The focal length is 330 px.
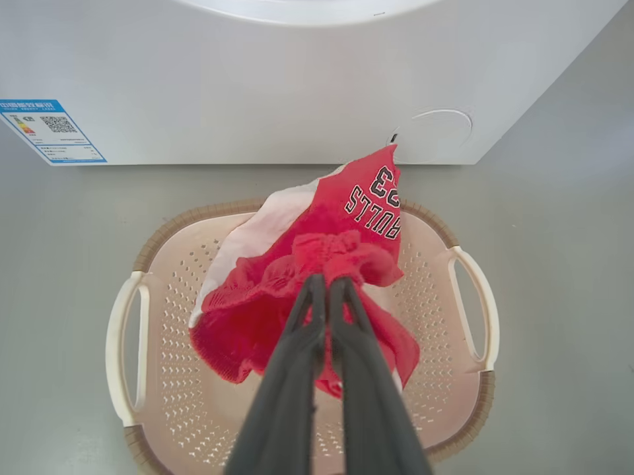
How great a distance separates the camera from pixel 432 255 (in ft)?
0.964

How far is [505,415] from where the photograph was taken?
37.3 centimetres

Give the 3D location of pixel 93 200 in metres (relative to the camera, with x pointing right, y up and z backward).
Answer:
(-0.285, 0.047, -0.416)

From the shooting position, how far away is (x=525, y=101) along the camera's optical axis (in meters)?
0.348

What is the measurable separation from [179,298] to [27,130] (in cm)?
24.3

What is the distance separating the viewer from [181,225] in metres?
0.268

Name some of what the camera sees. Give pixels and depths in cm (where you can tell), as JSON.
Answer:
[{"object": "blue energy label", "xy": [47, 131], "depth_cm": 33.8}, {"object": "red jersey", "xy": [296, 282]}, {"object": "cream perforated basket", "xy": [473, 310]}]

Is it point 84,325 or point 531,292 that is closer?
point 84,325

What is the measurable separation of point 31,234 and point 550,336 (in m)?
0.667

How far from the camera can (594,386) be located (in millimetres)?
395

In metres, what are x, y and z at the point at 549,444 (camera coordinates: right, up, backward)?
(0.273, -0.244, -0.367)

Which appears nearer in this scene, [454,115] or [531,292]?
[454,115]

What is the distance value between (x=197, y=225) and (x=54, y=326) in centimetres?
23.5

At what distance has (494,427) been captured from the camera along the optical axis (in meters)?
0.367

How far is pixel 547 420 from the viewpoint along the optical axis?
0.376m

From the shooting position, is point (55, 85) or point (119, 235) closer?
point (55, 85)

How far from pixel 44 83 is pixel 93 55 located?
64 millimetres

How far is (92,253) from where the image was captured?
392 millimetres
